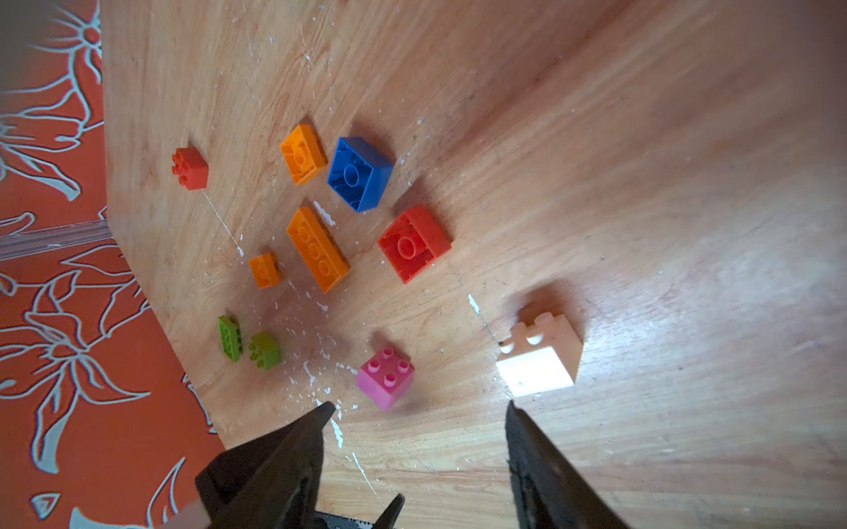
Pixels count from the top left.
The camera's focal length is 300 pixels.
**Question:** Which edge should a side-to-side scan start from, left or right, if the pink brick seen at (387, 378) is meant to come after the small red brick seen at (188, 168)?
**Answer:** left

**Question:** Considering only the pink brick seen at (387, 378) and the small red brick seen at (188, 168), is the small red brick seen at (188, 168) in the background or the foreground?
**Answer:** the background

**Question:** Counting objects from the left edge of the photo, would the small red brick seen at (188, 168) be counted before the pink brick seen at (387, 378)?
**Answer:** yes

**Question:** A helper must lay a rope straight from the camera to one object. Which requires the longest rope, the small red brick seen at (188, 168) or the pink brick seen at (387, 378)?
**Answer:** the small red brick

